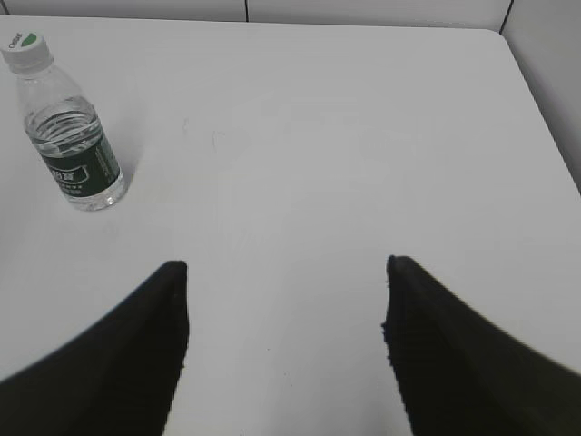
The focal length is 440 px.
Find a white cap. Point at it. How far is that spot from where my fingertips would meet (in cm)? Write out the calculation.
Where the fingertips would meet: at (288, 294), depth ≈ 12.1 cm
White cap: at (27, 54), depth ≈ 33.9 cm
Forward = object depth − fingertip depth = 33.9 − 12.1 = 21.8 cm
Right of the fingertips ≈ -19.9 cm
Down from the fingertips ≈ -13.6 cm
Total distance = √(forward² + right² + down²) = √(21.8² + (-19.9)² + (-13.6)²) = 32.5 cm
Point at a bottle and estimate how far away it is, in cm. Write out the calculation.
Pixel: (64, 127)
Edges: (10, 39), (111, 205)
Span in pixels = √((111 − 10)² + (205 − 39)²) = 194 px
Actual span ≈ 16.4 cm
Distance = focal length × actual span ÷ span in pixels = 440 × 16.4 ÷ 194 = 37.2 cm
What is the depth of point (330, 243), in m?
0.42
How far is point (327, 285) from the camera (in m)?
0.39
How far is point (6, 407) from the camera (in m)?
0.06
